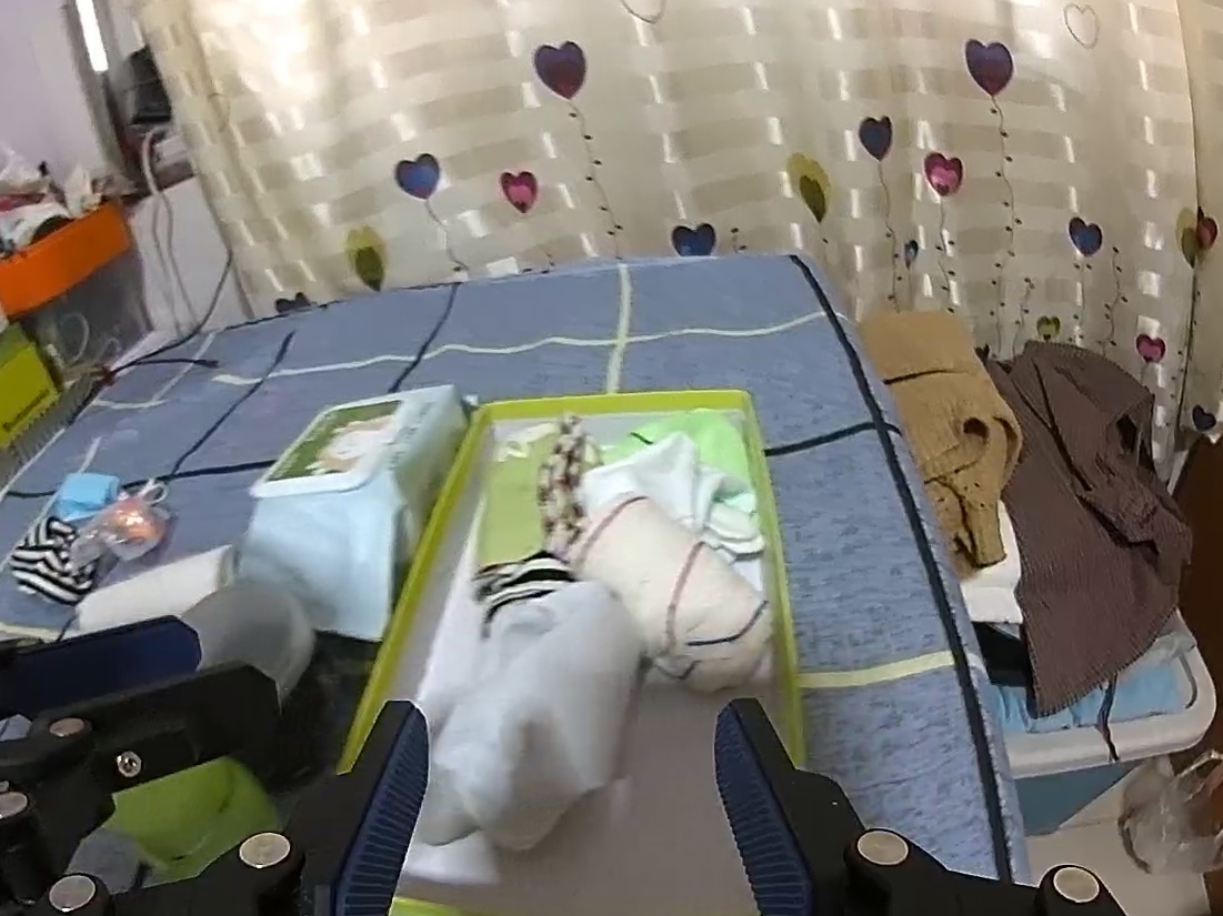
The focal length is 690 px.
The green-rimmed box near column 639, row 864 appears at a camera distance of 0.21 metres.
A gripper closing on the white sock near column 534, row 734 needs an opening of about 0.05 metres.
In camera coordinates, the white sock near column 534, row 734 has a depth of 0.21 metres.
